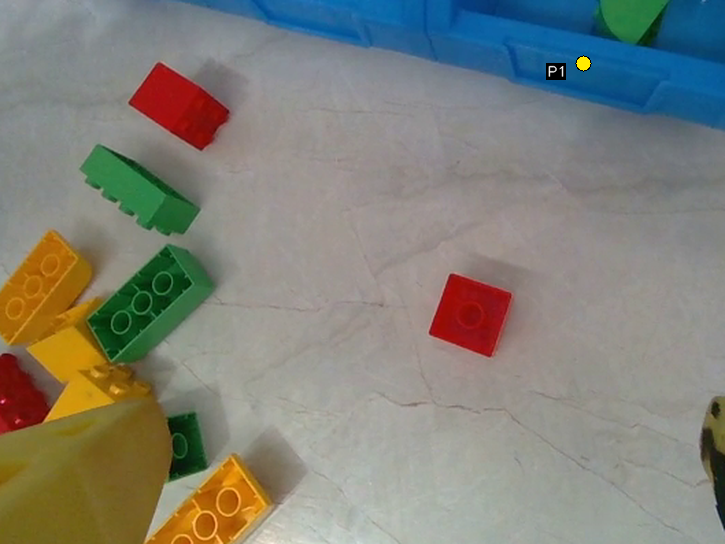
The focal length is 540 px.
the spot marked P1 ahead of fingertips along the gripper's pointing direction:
184 mm
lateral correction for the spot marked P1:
right
